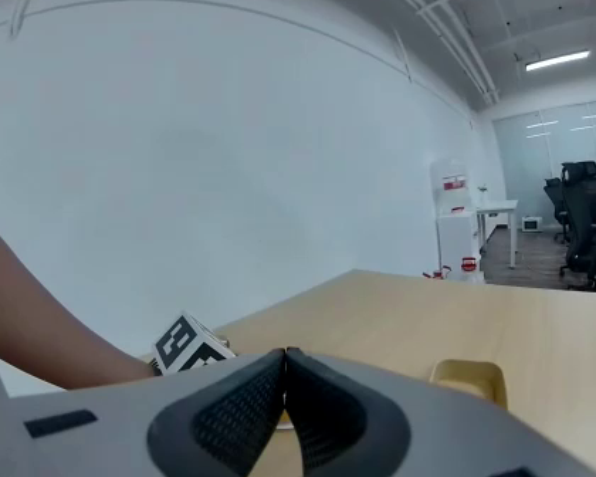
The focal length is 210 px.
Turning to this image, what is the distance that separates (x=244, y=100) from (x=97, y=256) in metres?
0.725

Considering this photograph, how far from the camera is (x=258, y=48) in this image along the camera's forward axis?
2.424 feet

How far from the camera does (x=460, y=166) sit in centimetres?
142.8

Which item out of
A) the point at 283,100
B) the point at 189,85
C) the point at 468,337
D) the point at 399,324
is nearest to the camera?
the point at 468,337

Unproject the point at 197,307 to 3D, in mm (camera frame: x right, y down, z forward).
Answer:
(-321, 222, 629)

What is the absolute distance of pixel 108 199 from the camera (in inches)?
18.89

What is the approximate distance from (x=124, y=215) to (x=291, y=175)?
603 millimetres

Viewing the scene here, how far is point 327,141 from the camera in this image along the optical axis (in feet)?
3.099

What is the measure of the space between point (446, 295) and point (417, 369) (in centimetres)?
33.7

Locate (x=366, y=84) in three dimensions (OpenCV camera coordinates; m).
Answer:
(0.435, -0.960, 1.144)

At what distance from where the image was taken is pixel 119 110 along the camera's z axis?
18.81 inches

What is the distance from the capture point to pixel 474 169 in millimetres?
2557

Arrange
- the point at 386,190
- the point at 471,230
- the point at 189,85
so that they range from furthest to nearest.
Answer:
the point at 471,230, the point at 386,190, the point at 189,85

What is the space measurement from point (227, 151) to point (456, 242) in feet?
5.775

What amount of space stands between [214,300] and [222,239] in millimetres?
204

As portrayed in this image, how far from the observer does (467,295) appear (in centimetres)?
53.6

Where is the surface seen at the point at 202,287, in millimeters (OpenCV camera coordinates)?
(-306, 157, 638)

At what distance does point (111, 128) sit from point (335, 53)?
1191mm

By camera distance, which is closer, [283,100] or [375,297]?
[375,297]

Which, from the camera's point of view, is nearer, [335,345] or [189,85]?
[335,345]

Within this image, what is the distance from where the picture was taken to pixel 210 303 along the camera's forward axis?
65.3 centimetres

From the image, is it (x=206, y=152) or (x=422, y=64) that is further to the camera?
(x=422, y=64)

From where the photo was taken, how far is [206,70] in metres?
0.625
